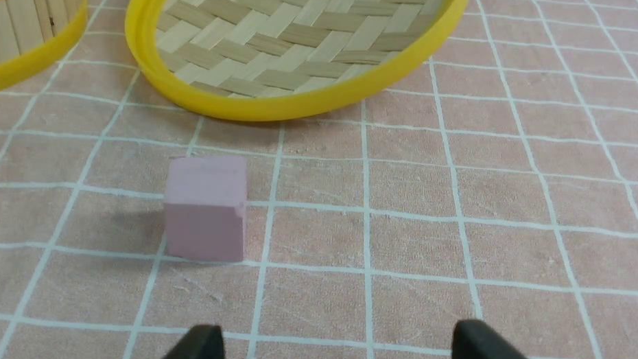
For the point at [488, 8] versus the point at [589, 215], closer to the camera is the point at [589, 215].
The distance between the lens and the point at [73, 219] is 298mm.
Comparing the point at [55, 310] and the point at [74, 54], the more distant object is the point at [74, 54].
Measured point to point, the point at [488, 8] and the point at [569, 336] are 316mm apart.
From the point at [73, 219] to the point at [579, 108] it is 310mm.
